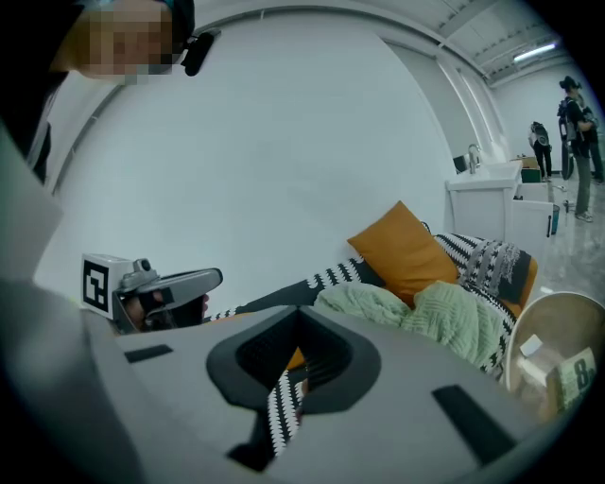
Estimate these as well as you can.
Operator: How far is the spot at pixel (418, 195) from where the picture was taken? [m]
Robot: approx. 0.73 meters
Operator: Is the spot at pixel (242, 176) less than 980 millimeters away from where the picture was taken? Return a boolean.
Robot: true
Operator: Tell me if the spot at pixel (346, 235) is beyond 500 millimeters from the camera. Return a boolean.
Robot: true
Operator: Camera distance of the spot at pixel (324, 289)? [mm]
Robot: approx. 615 millimeters
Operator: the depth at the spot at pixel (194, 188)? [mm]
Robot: approx. 598 millimeters
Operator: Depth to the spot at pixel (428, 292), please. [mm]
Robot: approx. 382 millimeters
